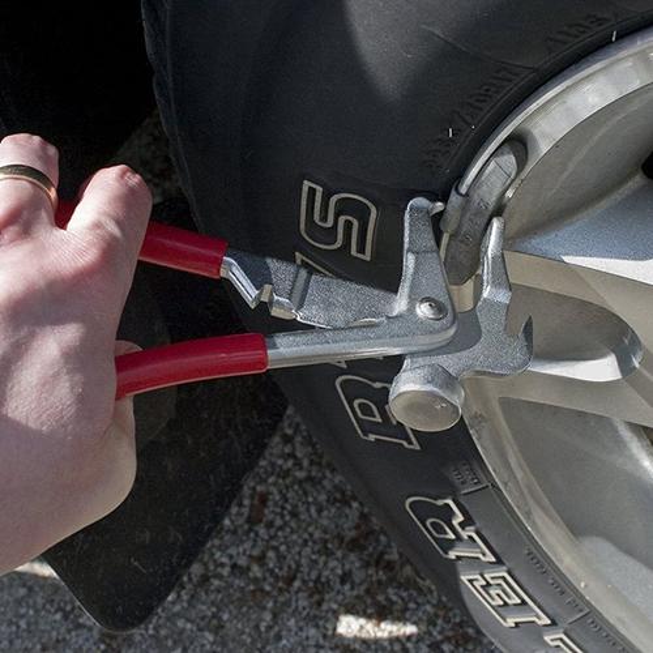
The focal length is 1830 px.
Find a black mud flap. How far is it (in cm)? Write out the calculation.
Pixel: (170, 466)
Opposite edges: (119, 627), (186, 208)
Span in pixels = √((186 - 119)² + (627 - 208)²) = 424 px
Real span ≈ 23.5 cm
Depth = focal length × real span / span in pixels = 1830 × 23.5 / 424 = 101.4 cm
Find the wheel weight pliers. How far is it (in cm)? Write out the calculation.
Pixel: (344, 320)
Opposite edges: (58, 222), (528, 332)
Span in pixels = √((528 - 58)² + (332 - 222)²) = 483 px
Real span ≈ 19.6 cm
Depth = focal length × real span / span in pixels = 1830 × 19.6 / 483 = 74.3 cm
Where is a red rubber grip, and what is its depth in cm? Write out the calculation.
Pixel: (171, 246)
Opposite edges: (56, 212), (221, 261)
Span in pixels = √((221 - 56)² + (261 - 212)²) = 172 px
Real span ≈ 7.0 cm
Depth = focal length × real span / span in pixels = 1830 × 7.0 / 172 = 74.5 cm
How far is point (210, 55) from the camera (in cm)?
74.9
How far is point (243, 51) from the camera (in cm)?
73.9
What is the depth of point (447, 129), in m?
0.731
